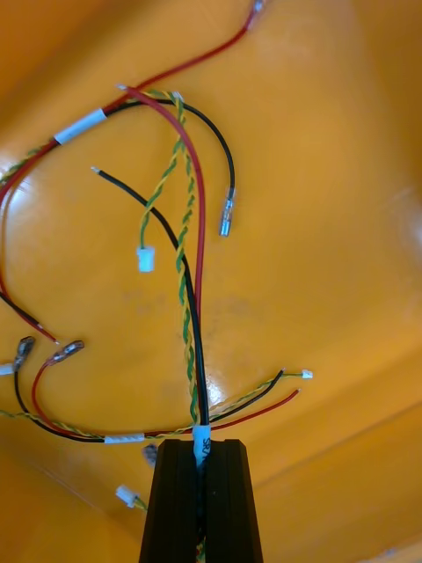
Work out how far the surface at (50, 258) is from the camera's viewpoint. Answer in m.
approximately 0.166 m
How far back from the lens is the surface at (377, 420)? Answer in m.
approximately 0.221 m
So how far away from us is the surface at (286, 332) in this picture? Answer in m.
approximately 0.191 m
